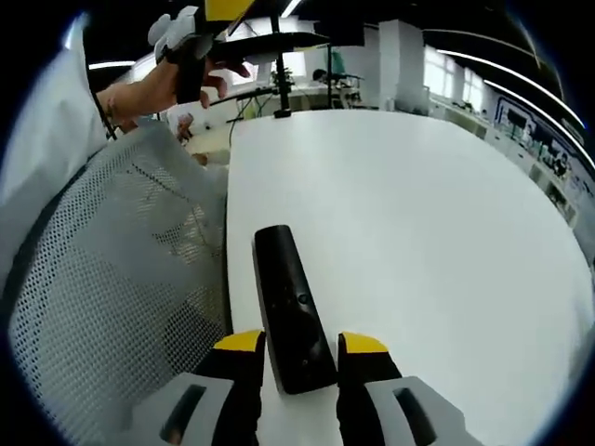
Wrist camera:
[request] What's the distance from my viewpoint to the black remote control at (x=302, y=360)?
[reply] 11.1 centimeters
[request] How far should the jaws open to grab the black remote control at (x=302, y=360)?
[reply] 3.8 centimeters
